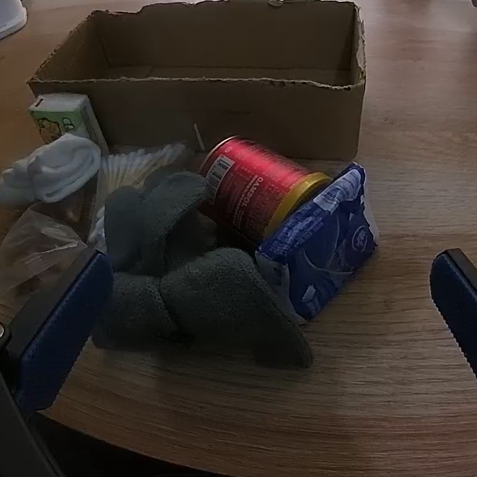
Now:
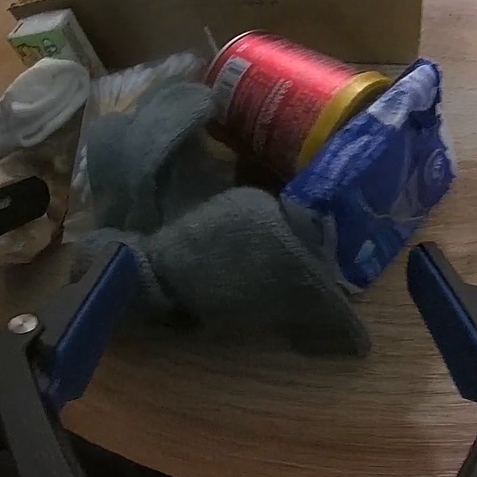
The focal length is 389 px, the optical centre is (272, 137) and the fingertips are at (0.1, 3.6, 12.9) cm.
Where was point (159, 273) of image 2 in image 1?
[168, 303]
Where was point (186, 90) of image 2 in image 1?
[187, 178]
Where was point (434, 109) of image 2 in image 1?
[358, 199]
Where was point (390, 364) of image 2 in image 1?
[327, 374]
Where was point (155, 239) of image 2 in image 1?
[165, 279]
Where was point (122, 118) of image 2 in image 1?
[133, 192]
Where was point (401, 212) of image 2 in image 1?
[334, 268]
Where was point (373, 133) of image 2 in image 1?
[315, 215]
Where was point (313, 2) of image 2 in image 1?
[279, 115]
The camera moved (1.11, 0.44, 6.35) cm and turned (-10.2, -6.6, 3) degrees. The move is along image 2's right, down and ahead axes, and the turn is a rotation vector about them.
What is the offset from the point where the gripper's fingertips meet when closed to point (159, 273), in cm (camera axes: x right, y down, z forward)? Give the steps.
Same point in image 1: (168, 303)
Lens distortion: large, but it mostly cancels out here
Corrected for the turn = (168, 303) rotated by (10.2, 6.6, -3) degrees = (226, 227)
Shift in x = 226 - 159 = 67 px
Pixels from centre = 226 - 272 = -46 px
Depth = (focal length * move right - pixels from centre * move ahead) / shift = (389 * 1.11 - (-46) * 6.35) / 67 = (431.79 - (-292.1)) / 67 = 723.89 / 67 = 10.8 cm
Right of the camera ≈ -3.4 cm
Down from the camera ≈ 4.1 cm
Offset = (right, down, depth) - fingertips = (-3.4, 4.1, 10.8) - (0.1, 3.6, 12.9) = (-3.5, 0.5, -2.1) cm
Would closing now pinch that exact spot? maybe
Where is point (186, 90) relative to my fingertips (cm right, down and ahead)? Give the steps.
Same point in image 1: (187, 178)
Lens distortion: small
Corrected for the turn = (187, 178) rotated by (10.2, 6.6, -3) degrees = (234, 112)
Shift in x = 234 - 186 = 48 px
Pixels from centre = 234 - 272 = -38 px
Depth = (focal length * move right - pixels from centre * move ahead) / shift = (389 * 1.11 - (-38) * 6.35) / 48 = (431.79 - (-241.3)) / 48 = 673.09 / 48 = 14.0 cm
Right of the camera = (x - centre x) * depth / focal length = (186 - 272) * 14.0 / 389 = -3.1 cm
Down from the camera = (y - centre y) * depth / focal length = (90 - 137) * 14.0 / 389 = -1.7 cm
Offset = (right, down, depth) - fingertips = (-3.1, -1.7, 14.0) - (0.1, 3.6, 12.9) = (-3.2, -5.3, 1.1) cm
Would closing now pinch that exact spot? no
